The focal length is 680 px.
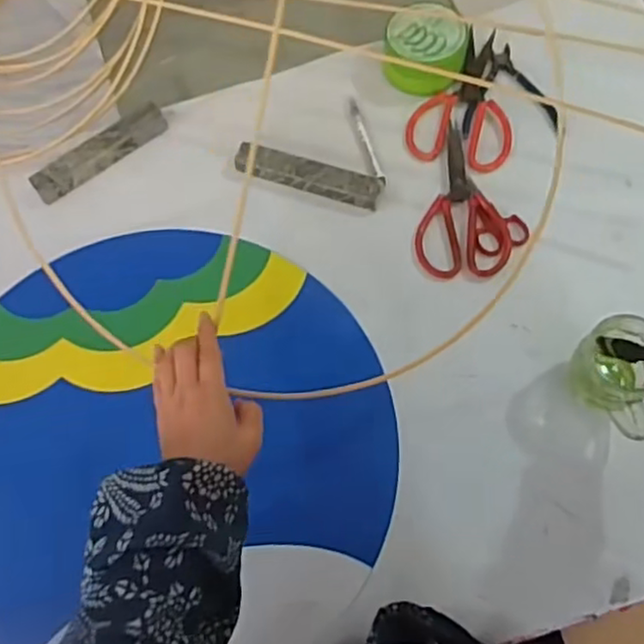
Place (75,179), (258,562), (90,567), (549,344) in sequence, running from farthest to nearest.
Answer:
(75,179)
(549,344)
(258,562)
(90,567)

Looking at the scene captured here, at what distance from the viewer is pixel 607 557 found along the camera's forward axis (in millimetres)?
658

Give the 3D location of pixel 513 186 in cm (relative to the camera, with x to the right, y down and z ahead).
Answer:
(22.7, -16.0, 81.5)

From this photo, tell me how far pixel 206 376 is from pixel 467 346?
12.19 inches

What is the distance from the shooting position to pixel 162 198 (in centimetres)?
86.4

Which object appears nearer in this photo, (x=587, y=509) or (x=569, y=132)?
(x=587, y=509)

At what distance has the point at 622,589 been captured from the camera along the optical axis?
644 mm

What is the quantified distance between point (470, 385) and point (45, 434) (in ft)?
1.528

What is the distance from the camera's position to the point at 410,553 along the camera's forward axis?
0.665 meters

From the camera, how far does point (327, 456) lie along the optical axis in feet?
2.266

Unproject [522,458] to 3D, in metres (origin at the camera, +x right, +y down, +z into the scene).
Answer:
(0.206, 0.141, 0.703)

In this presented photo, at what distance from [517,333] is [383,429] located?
183 millimetres

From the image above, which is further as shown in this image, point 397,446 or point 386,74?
point 386,74

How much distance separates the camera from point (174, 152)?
86.1 centimetres

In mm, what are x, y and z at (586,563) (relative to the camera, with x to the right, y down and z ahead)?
(255, 233, 658)

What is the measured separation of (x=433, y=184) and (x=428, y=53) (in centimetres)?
15.9

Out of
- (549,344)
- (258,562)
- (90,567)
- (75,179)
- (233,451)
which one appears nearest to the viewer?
(90,567)

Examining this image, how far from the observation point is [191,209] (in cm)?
86.9

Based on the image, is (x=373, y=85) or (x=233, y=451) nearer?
(x=233, y=451)

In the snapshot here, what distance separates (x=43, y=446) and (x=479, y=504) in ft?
1.538

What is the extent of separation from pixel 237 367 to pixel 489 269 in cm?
30.3

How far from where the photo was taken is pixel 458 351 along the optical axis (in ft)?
2.423

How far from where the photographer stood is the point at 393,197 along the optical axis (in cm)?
81.6
